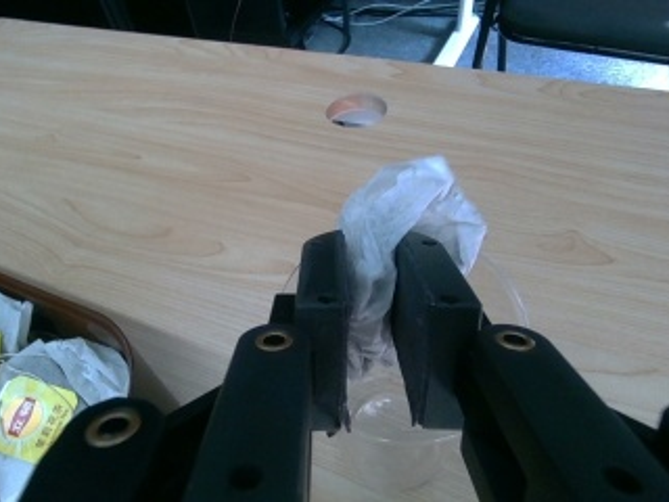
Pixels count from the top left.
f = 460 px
For the crumpled white tea bag at (412,206) and the surface at (111,390), which is farther from the camera?
Answer:
The surface at (111,390).
Estimate the camera's range to the surface at (594,383).
Answer:
21 cm.
Which is nearer in depth, the surface at (632,321) or the surface at (601,70)?
Answer:
The surface at (632,321).
Which of these is closer to the viewer: the surface at (575,183) or the surface at (364,243)?
Answer:
The surface at (364,243).
distance from camera to the surface at (619,362)?
Answer:
21 cm.
distance from the crumpled white tea bag at (412,206) to the surface at (111,390)?
Answer:
14 cm.
